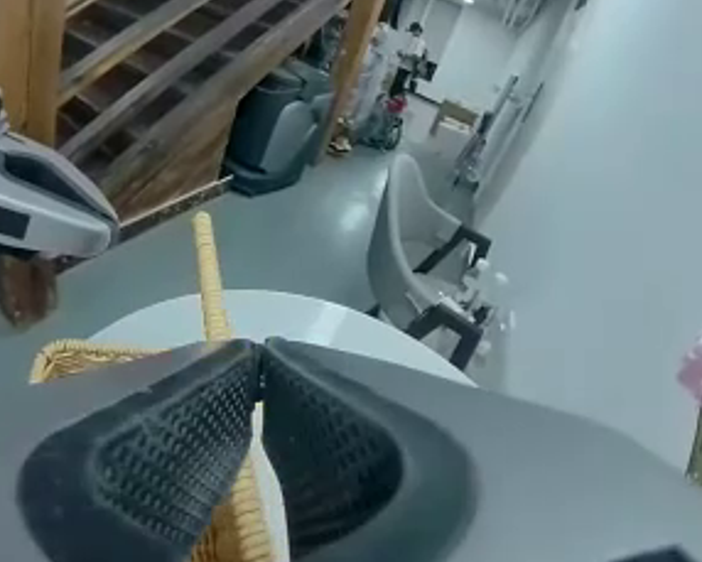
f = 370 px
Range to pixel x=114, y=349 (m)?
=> 0.22
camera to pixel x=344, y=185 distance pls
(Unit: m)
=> 2.67
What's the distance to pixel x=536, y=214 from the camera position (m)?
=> 1.59
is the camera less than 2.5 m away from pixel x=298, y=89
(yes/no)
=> Yes.
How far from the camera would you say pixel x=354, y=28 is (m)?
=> 2.08
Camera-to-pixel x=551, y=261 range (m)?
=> 1.23
